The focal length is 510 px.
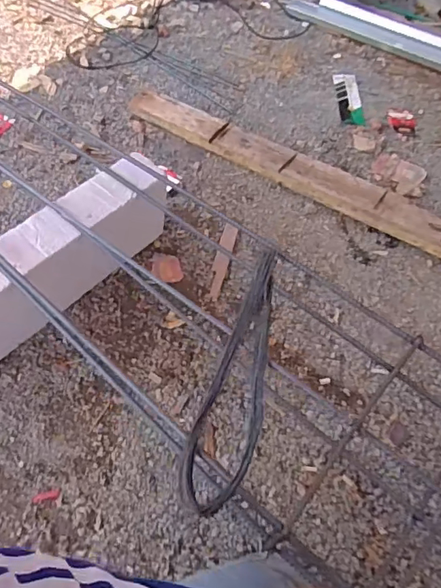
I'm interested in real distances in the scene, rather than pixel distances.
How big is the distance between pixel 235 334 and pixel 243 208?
22.89 inches

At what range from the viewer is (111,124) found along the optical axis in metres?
1.403

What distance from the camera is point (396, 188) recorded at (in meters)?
1.362

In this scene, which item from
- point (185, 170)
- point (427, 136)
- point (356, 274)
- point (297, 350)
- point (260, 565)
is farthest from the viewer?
point (427, 136)

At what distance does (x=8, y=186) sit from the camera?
1231 mm

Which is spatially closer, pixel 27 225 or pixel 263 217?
pixel 27 225

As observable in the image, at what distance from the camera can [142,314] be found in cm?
108.3

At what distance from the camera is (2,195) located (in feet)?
3.998

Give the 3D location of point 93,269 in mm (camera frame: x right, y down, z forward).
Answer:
(-277, -55, 1099)

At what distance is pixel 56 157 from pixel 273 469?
925 millimetres

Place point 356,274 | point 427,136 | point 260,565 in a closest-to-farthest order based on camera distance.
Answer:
point 260,565, point 356,274, point 427,136

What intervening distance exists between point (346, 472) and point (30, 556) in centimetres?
71.6

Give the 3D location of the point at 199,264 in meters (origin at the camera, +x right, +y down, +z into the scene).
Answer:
(-0.050, -0.069, 1.175)

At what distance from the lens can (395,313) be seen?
115.6cm

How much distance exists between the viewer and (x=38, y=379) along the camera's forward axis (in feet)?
3.163

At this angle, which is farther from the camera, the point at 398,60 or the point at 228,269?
the point at 398,60

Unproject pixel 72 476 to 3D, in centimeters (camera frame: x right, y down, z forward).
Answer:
(-25.2, 30.7, 88.1)

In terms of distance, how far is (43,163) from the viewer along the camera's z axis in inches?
50.90

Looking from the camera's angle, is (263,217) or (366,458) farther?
(263,217)

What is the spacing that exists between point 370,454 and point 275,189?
672mm

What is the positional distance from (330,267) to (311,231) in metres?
0.111

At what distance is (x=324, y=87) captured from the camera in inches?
62.17

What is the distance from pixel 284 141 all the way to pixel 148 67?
0.518 m
